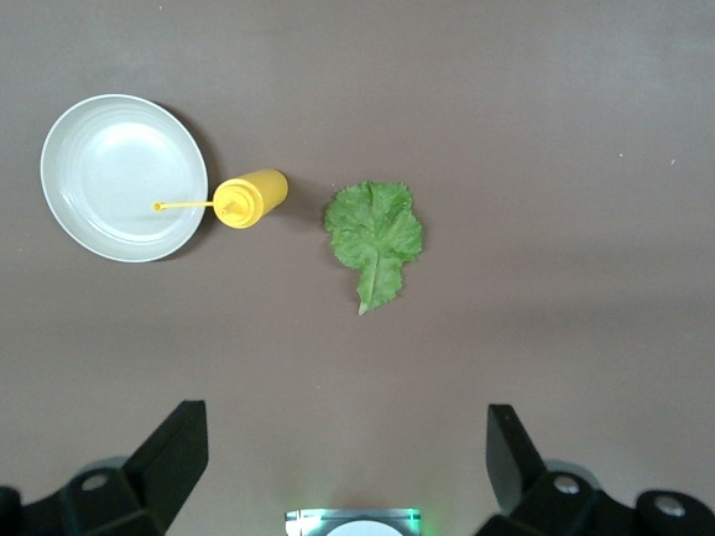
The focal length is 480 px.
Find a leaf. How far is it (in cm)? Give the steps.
Position in the image: (375, 232)
Opposite edges: (357, 184), (397, 291)
Apparent size = √((397 - 357)² + (291 - 184)²) = 114 px
Actual size ≈ 14.2 cm
Distance = focal length × actual size / apparent size = 480 × 14.2 / 114 = 59.8 cm
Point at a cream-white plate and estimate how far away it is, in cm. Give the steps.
Position in the image: (120, 155)
Opposite edges: (62, 116), (187, 241)
Apparent size = √((187 - 62)² + (241 - 116)²) = 177 px
Actual size ≈ 19.9 cm
Distance = focal length × actual size / apparent size = 480 × 19.9 / 177 = 54.0 cm
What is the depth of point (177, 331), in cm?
63.0
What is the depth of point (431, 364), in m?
0.640
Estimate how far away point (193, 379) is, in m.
0.645
